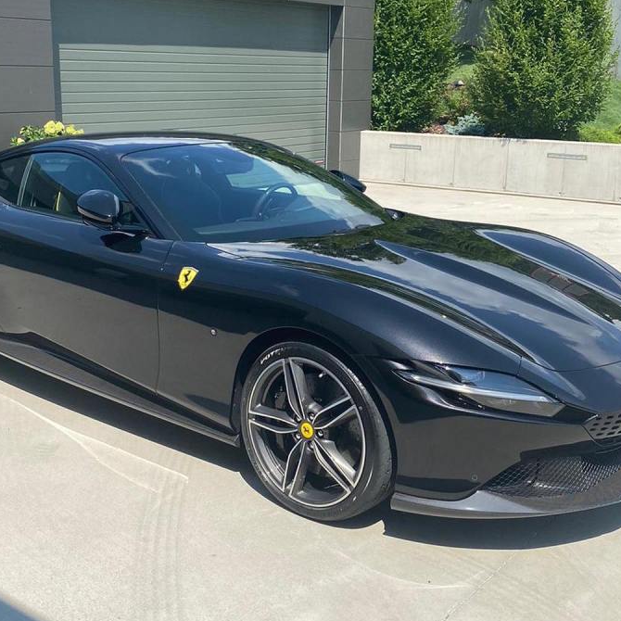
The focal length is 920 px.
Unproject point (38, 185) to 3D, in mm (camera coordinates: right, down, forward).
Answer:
(-1396, -640, 4680)

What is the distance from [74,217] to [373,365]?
1.92 m

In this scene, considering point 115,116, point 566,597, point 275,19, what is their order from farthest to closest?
point 275,19, point 115,116, point 566,597

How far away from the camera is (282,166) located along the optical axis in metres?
4.87

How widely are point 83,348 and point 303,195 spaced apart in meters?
1.33

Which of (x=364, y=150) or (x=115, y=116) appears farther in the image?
(x=364, y=150)

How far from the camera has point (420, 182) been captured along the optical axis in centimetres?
1685

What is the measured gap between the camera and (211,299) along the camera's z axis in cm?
369

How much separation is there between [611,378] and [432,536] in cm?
88

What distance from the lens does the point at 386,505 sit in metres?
3.73

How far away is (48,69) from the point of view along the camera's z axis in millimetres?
11817

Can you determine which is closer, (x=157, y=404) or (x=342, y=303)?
(x=342, y=303)

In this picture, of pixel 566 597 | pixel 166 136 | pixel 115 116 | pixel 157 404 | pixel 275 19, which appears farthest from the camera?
pixel 275 19

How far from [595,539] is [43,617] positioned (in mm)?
1989

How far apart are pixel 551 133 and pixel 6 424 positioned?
48.5ft

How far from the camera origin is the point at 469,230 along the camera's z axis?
4.80 m

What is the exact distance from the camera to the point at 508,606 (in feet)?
10.0

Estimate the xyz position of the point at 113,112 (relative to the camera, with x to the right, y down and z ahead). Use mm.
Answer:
(-2820, -2834, 13044)

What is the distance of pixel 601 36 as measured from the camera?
1710 cm

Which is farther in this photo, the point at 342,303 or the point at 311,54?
the point at 311,54

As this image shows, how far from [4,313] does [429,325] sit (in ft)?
8.03

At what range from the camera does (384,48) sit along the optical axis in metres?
18.5

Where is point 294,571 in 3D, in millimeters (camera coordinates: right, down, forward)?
(-57, 903, 3224)
